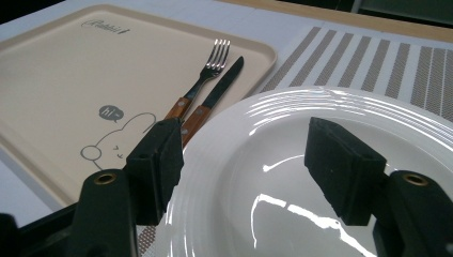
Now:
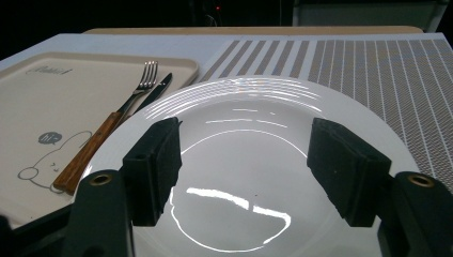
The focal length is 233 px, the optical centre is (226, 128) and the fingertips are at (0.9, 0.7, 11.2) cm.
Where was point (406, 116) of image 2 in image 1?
out of view
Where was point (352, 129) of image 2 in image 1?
out of view
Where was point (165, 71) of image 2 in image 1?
[234, 52]
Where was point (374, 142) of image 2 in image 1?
out of view
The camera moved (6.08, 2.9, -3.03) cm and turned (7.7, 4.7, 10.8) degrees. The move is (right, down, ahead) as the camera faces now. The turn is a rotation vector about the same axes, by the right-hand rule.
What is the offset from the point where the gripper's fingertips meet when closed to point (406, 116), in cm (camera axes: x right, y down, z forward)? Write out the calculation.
Match in image 1: out of view, so can't triangulate
Depth by eye ≈ 21.4 cm
Right of the camera ≈ 16.8 cm
Down from the camera ≈ -1.1 cm
Offset = (right, down, depth) - fingertips = (16.8, -1.1, 21.4) - (0.9, 0.7, 11.2) = (15.9, -1.8, 10.2) cm
Between the fingers? no
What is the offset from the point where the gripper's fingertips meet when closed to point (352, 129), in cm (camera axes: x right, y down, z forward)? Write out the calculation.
Match in image 1: out of view, so can't triangulate
Depth by eye ≈ 16.4 cm
Right of the camera = (x - centre x) × depth / focal length = (352 - 226) × 16.4 / 233 = 8.9 cm
Down from the camera = (y - centre y) × depth / focal length = (129 - 128) × 16.4 / 233 = 0.1 cm
Offset = (right, down, depth) - fingertips = (8.9, 0.1, 16.4) - (0.9, 0.7, 11.2) = (8.0, -0.6, 5.2) cm
Between the fingers? no
